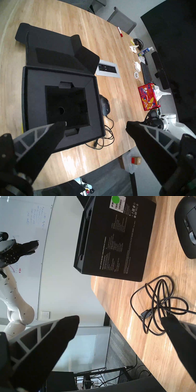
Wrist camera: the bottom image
How far away does the surface at (145, 233) sit from the point where this was shot (inches)? Answer in JSON. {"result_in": 11.2}
depth check: the surface at (135, 239) beyond the surface at (126, 334)? Answer in JSON. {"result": false}
Check: the black box located at (116, 239) nearer than 4in to camera? Answer in JSON. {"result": false}
Depth reading at the surface at (105, 241) (inches)? Answer in JSON. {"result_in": 10.4}
